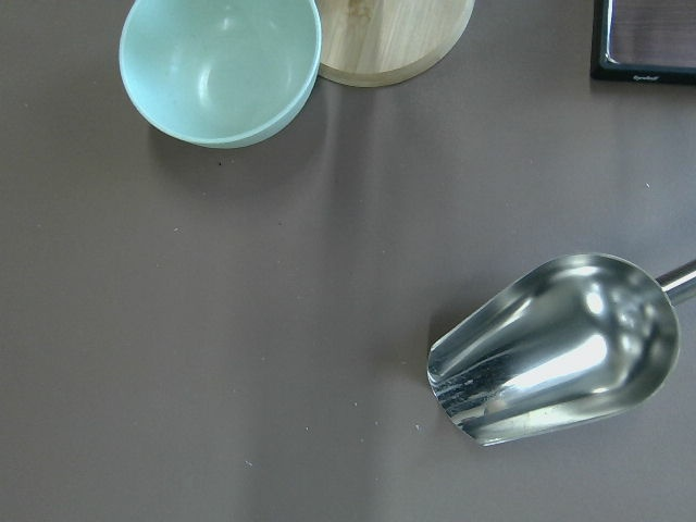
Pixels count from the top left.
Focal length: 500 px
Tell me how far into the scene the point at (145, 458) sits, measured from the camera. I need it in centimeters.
35.6 cm
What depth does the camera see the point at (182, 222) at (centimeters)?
37.3 cm
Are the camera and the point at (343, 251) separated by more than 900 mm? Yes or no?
no
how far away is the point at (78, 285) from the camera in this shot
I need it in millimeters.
376 mm
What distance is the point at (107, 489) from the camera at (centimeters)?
35.6 cm
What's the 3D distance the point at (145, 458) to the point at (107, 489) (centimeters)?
3.5 cm
